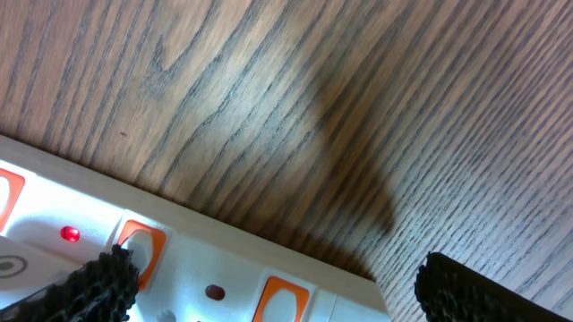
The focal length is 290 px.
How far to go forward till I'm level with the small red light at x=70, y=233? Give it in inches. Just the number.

0.3

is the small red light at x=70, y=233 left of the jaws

yes

